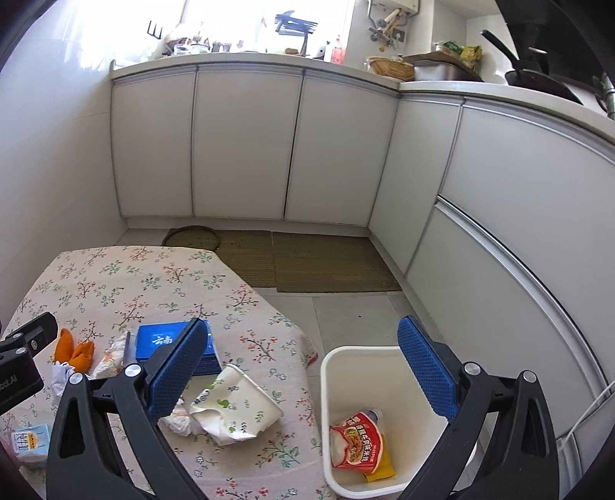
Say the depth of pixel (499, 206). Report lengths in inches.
I'd say 15 in.
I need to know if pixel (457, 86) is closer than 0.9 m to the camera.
Yes
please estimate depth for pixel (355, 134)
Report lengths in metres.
It's 0.84 m away.
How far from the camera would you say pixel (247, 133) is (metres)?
It's 0.79 m away.
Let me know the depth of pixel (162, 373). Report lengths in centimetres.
Roughly 6 cm.
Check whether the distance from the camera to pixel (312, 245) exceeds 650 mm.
Yes
